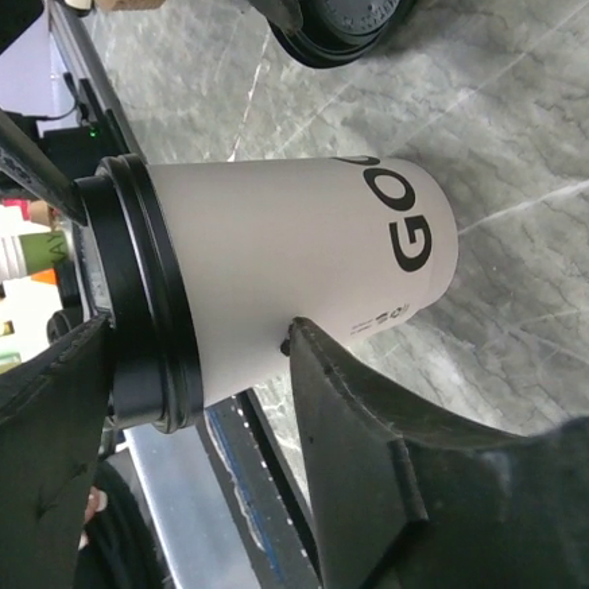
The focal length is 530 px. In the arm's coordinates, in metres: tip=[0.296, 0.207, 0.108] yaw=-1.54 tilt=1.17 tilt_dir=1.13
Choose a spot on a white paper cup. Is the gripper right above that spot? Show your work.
White paper cup: at (343, 244)
Where the gripper would land: (406, 276)
Offset right in the image ≈ 0.002 m
Offset up in the image ≈ 0.018 m
Image right, in the arm's axes = (cos(yaw), sin(yaw)) = (cos(-1.54), sin(-1.54)) = (0.031, -1.000)
Image up, in the arm's axes = (-sin(yaw), cos(yaw)) = (1.000, 0.031)
Move = offset right × image right + offset up × image up = 0.002 × (0.031, -1.000) + 0.018 × (1.000, 0.031) = (0.018, -0.001) m
Target = tip + move = (0.296, 0.207) + (0.018, -0.001) = (0.314, 0.206) m
Distance to move = √(0.018² + (-0.001)²) = 0.018 m
Lined up (within 0.02 m)? 0.018 < 0.02, so yes
